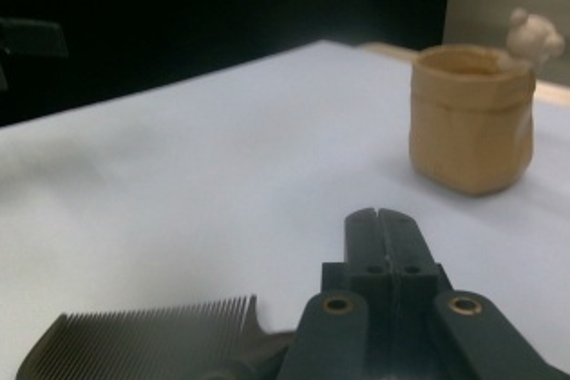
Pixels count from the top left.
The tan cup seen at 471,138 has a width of 2.9 in.
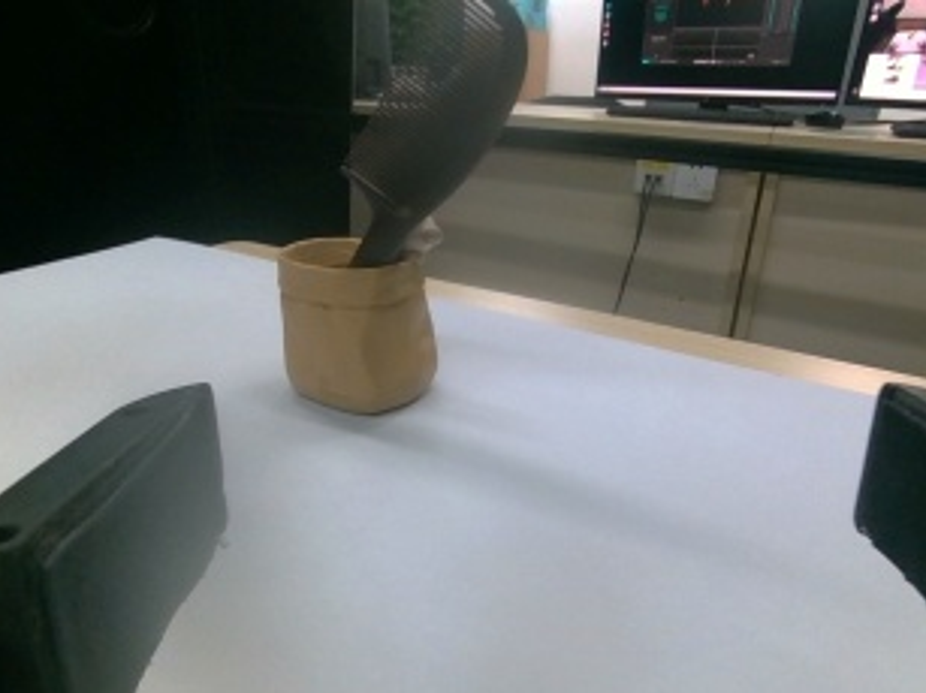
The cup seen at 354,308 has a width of 3.0 in.
